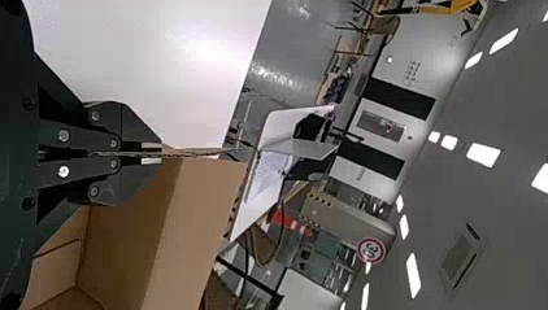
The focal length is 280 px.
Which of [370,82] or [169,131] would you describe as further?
[370,82]

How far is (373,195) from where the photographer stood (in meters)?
9.854

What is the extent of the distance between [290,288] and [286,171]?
10682 mm

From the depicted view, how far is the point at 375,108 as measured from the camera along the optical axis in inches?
370.42

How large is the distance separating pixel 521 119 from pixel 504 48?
2745 millimetres

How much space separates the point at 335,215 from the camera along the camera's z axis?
7938 millimetres

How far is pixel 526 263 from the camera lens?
8.050 ft

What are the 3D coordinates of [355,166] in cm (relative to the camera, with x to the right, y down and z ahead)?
(288.0, 41.5, 998.6)

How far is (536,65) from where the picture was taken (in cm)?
390.3

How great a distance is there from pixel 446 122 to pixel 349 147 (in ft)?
10.749

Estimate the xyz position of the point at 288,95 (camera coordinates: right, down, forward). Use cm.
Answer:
(17.7, -71.3, 334.6)

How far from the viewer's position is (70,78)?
0.271 metres

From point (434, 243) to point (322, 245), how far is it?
22.320 ft

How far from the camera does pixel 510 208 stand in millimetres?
3024

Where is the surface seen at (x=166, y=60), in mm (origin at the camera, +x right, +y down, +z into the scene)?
(-138, -122, 359)

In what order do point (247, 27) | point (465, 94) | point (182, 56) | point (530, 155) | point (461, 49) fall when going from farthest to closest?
point (461, 49), point (465, 94), point (530, 155), point (247, 27), point (182, 56)

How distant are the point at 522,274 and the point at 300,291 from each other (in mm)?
9436

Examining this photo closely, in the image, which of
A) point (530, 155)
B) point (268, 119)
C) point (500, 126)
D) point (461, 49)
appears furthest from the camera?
point (461, 49)

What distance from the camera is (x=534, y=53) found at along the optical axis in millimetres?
4118

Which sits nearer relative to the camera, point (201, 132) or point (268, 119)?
point (201, 132)

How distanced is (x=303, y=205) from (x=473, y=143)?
4688 mm

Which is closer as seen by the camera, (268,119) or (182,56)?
(182,56)

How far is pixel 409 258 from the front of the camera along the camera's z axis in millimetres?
5321
